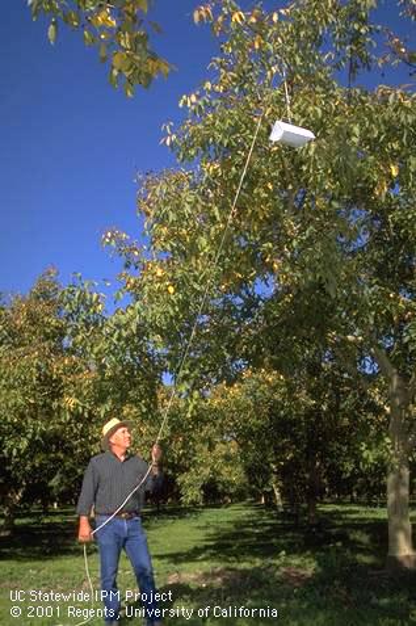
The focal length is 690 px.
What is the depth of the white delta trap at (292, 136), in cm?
591.0
